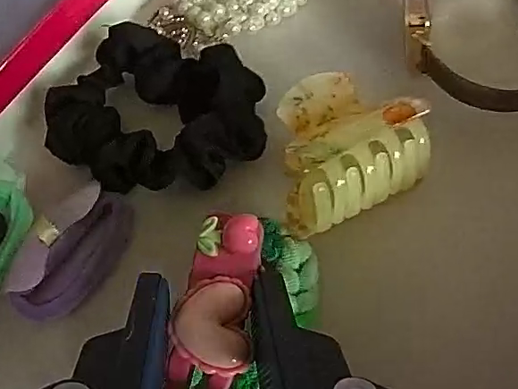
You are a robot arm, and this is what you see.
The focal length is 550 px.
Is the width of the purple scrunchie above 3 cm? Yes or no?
no
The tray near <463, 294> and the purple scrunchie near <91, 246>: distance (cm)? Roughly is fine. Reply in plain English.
Close to 10 cm.
